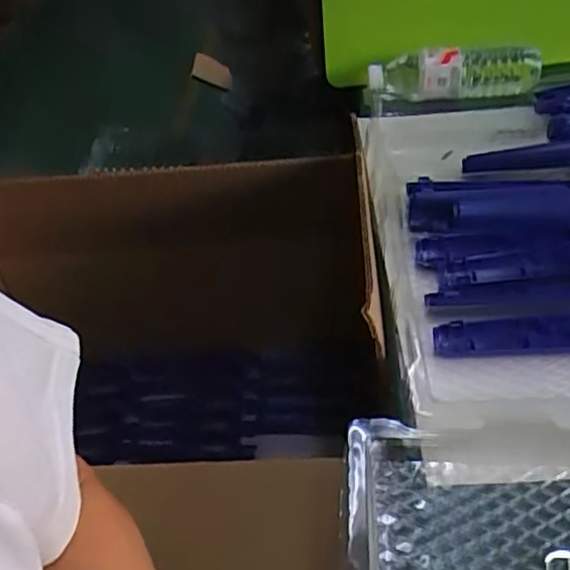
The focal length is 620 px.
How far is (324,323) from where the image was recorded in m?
0.947

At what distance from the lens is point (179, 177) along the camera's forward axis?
33.30 inches

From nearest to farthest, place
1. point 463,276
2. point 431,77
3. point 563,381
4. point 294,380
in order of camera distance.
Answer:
point 563,381 < point 463,276 < point 431,77 < point 294,380

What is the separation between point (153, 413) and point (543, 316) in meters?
0.612

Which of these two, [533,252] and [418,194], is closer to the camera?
[533,252]

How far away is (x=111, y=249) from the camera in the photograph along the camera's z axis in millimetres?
969

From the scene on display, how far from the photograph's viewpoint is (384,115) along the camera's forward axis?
0.851 meters

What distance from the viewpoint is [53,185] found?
0.950m

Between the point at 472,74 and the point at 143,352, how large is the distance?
672mm

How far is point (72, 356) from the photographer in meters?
0.401

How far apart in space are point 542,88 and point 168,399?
0.699 metres

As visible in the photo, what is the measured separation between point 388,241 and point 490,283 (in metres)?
0.123

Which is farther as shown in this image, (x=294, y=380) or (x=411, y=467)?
(x=294, y=380)

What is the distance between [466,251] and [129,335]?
0.648 metres

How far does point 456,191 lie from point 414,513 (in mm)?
353

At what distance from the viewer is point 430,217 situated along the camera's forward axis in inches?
23.89

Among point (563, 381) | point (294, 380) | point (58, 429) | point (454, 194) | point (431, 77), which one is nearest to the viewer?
point (58, 429)

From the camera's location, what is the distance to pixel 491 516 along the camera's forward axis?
0.384 m

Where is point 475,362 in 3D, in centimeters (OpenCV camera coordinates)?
(14.9, 6.1, 48.4)

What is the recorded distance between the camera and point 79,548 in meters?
0.350

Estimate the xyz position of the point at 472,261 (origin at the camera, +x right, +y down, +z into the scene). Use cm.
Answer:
(16.9, -2.1, 55.9)

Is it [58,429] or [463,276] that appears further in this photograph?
[463,276]

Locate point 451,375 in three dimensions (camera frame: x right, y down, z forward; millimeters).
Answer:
(129, 71, 479)
